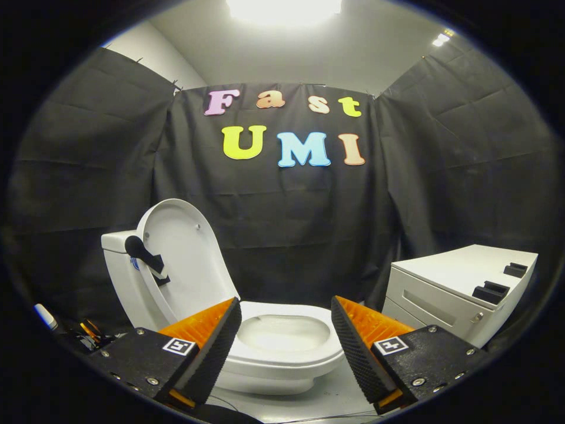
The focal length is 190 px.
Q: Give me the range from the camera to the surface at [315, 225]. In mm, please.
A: The depth is 1190 mm.
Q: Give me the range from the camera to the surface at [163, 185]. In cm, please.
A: Estimated at 108.2 cm.
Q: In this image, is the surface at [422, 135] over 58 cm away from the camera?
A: yes
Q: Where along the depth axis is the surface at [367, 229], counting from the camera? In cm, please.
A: I'd estimate 120.9 cm.
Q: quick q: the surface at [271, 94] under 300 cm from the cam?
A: yes
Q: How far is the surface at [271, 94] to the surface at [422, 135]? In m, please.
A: About 1.115 m apart.
